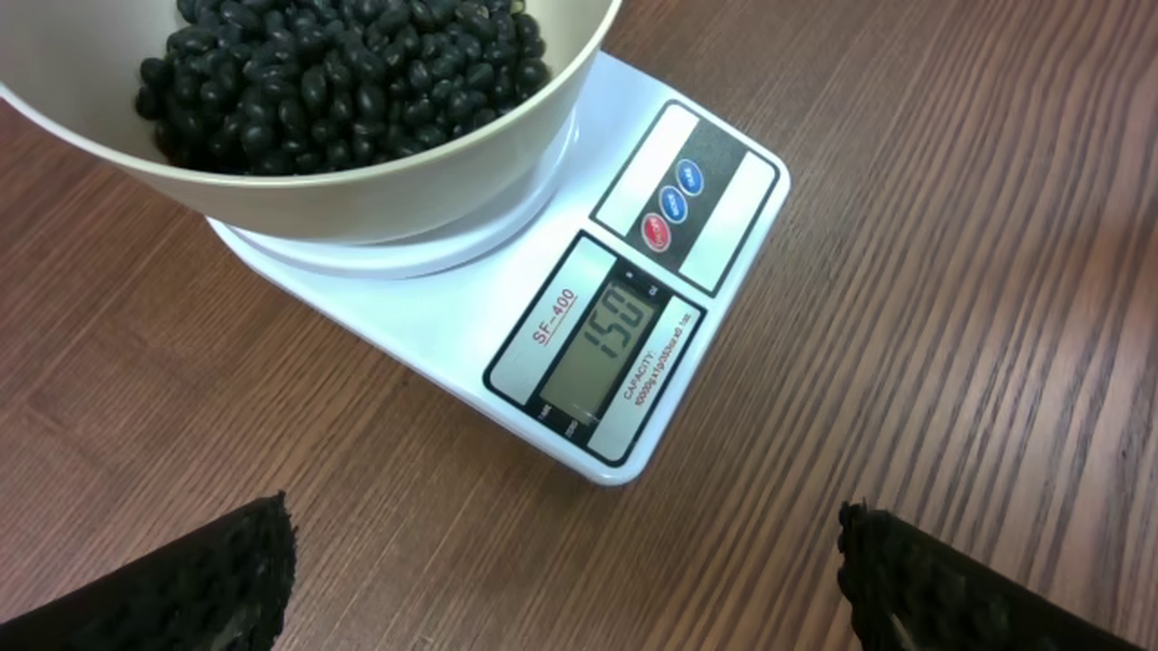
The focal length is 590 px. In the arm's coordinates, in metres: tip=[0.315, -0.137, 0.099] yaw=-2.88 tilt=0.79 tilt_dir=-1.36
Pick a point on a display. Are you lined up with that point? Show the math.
Display: at (576, 387)
Spot straight below the gripper: (560, 533)
Error right in the image ≈ 0.004 m
Error up in the image ≈ 0.047 m
Image right, in the arm's axes = (cos(yaw), sin(yaw)) = (cos(-2.88), sin(-2.88)) = (-0.966, -0.259)
Image up, in the arm's axes = (-sin(yaw), cos(yaw)) = (0.259, -0.966)
Move = error right * image right + error up * image up = 0.004 * (-0.966, -0.259) + 0.047 * (0.259, -0.966) = (0.008, -0.046) m
Goal = tip + move = (0.315, -0.137) + (0.008, -0.046) = (0.323, -0.183) m
Distance to move = sqrt(0.008^2 + (-0.046)^2) = 0.047 m
Lined up (within 0.02 m)? 0.047 >= 0.02, so no
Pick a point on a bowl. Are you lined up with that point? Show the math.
Bowl: at (75, 44)
Spot straight below the gripper: (560, 533)
Error right in the image ≈ -0.142 m
Error up in the image ≈ 0.130 m
Image right, in the arm's axes = (cos(yaw), sin(yaw)) = (cos(-2.88), sin(-2.88)) = (-0.966, -0.259)
Image up, in the arm's axes = (-sin(yaw), cos(yaw)) = (0.259, -0.966)
Move = error right * image right + error up * image up = -0.142 * (-0.966, -0.259) + 0.130 * (0.259, -0.966) = (0.171, -0.089) m
Goal = tip + move = (0.315, -0.137) + (0.171, -0.089) = (0.486, -0.226) m
Distance to move = sqrt(0.171^2 + (-0.089)^2) = 0.193 m
Lined up (within 0.02 m)? 0.193 >= 0.02, so no
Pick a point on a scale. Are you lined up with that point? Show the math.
Scale: at (549, 306)
Spot straight below the gripper: (560, 533)
Error right in the image ≈ -0.006 m
Error up in the image ≈ 0.076 m
Image right, in the arm's axes = (cos(yaw), sin(yaw)) = (cos(-2.88), sin(-2.88)) = (-0.966, -0.259)
Image up, in the arm's axes = (-sin(yaw), cos(yaw)) = (0.259, -0.966)
Move = error right * image right + error up * image up = -0.006 * (-0.966, -0.259) + 0.076 * (0.259, -0.966) = (0.025, -0.072) m
Goal = tip + move = (0.315, -0.137) + (0.025, -0.072) = (0.340, -0.209) m
Distance to move = sqrt(0.025^2 + (-0.072)^2) = 0.076 m
Lined up (within 0.02 m)? 0.076 >= 0.02, so no
